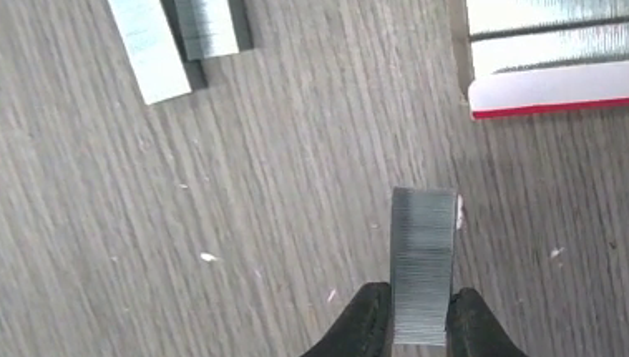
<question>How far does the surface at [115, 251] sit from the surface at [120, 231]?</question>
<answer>6 millimeters</answer>
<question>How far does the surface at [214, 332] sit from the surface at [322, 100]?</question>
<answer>69 millimeters</answer>
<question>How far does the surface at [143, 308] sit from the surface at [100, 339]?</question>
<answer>17 millimeters</answer>
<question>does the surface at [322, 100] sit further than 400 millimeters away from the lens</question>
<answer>no</answer>
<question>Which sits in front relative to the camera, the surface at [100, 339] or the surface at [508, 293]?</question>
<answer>the surface at [508, 293]</answer>
